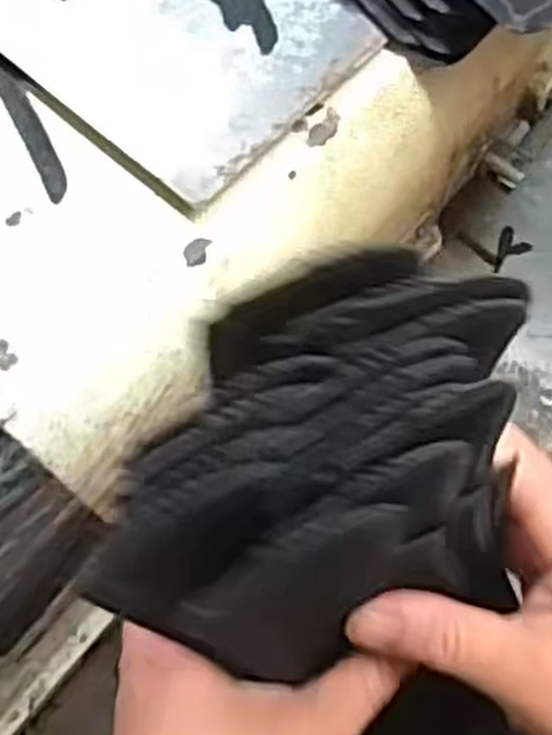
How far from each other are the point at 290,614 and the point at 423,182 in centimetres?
19.6

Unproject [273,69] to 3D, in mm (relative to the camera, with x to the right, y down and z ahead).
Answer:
(-1, -120, 359)

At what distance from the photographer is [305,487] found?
8.07 inches

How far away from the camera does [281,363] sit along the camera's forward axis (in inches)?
8.02

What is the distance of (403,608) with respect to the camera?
0.941 ft

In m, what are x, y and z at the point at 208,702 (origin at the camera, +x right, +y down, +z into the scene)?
(-0.019, 0.094, 0.286)

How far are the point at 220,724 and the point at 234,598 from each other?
0.310 feet

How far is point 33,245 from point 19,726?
204mm

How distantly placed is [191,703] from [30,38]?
0.254m

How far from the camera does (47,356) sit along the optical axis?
333mm

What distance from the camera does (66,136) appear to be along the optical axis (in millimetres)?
356

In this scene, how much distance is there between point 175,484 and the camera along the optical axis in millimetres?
200

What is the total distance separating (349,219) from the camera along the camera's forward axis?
37.1cm

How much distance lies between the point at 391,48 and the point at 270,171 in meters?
0.076

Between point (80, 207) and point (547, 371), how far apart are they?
0.253 m

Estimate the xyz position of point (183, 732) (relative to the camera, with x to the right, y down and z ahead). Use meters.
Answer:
(-0.025, 0.101, 0.285)

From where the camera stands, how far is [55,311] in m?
0.337

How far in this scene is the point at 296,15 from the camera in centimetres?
36.7
